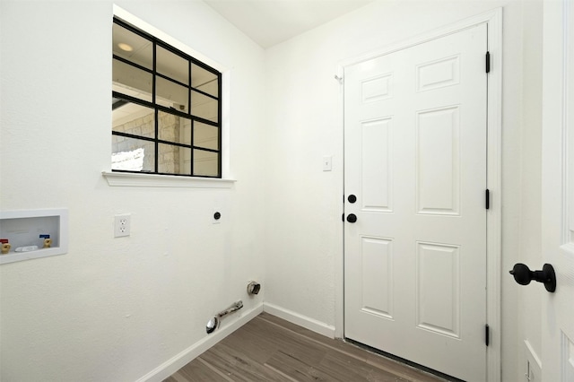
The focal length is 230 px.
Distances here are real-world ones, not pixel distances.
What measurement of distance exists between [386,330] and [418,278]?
461mm

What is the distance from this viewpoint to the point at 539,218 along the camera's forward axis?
1098 millimetres

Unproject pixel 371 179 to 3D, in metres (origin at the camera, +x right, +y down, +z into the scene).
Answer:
(0.63, -0.08, 1.68)

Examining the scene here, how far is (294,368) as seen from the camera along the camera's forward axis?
150 centimetres

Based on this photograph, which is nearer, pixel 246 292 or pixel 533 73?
pixel 533 73

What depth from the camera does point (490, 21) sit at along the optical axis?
130 centimetres

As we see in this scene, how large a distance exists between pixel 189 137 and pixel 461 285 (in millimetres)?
2160

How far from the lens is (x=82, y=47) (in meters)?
1.13

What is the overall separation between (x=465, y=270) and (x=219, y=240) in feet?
5.55

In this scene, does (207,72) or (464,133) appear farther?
(207,72)

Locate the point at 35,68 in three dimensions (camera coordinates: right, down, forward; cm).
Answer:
(-111, -54, 100)

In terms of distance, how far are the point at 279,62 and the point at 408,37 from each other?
3.67ft

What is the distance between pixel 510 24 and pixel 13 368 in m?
2.95

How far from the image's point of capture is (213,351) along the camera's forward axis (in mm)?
1684

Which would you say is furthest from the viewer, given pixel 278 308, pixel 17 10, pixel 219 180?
pixel 278 308

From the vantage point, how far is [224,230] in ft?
6.14

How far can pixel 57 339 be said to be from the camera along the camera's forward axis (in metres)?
1.06

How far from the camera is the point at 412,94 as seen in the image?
1.53 meters

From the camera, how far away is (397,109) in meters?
1.58

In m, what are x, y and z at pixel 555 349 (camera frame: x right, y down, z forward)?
(0.64, 0.38, 0.54)

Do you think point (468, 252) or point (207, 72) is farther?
point (207, 72)

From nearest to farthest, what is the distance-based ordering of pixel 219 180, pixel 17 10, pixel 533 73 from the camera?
pixel 17 10 → pixel 533 73 → pixel 219 180

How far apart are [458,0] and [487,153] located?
38.1 inches
